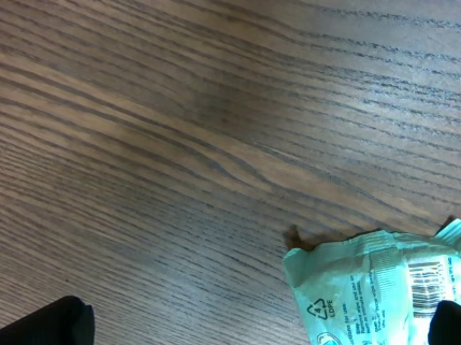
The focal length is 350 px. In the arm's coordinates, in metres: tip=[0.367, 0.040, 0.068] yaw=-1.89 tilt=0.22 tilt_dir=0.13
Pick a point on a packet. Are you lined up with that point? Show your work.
Packet: at (372, 283)
Where the gripper would land: (268, 224)
Gap right in the picture ≈ 0.046 m
Gap up in the picture ≈ -0.018 m
Picture right, in the arm's axes = (cos(yaw), sin(yaw)) = (cos(-1.89), sin(-1.89)) = (-0.314, -0.949)
Picture up, in the arm's axes = (-sin(yaw), cos(yaw)) = (0.949, -0.314)
Move = gap right × picture right + gap up × picture up = 0.046 × (-0.314, -0.949) + (-0.018) × (0.949, -0.314) = (-0.032, -0.038) m
New position = tip + move = (0.367, 0.040) + (-0.032, -0.038) = (0.335, 0.002) m
Distance to move = √((-0.032)² + (-0.038)²) = 0.050 m
Lined up (within 0.02 m)? 0.050 ≥ 0.02, so no
